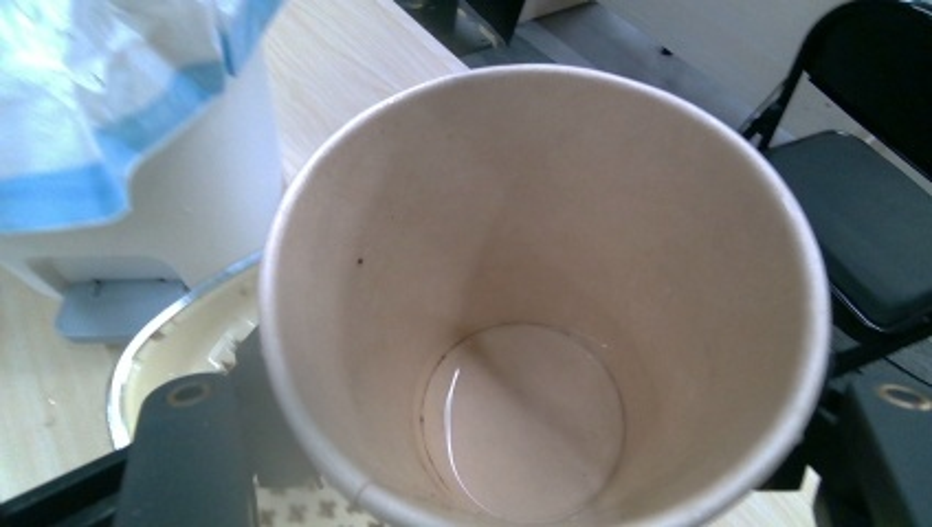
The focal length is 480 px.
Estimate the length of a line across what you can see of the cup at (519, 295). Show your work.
Real size ≈ 8.0 cm
Edge pixels: (260, 295), (827, 295)
Apparent size = 827 − 260 = 567 px
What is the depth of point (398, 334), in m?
0.13
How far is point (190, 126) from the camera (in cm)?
22.3
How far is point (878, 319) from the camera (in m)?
0.76
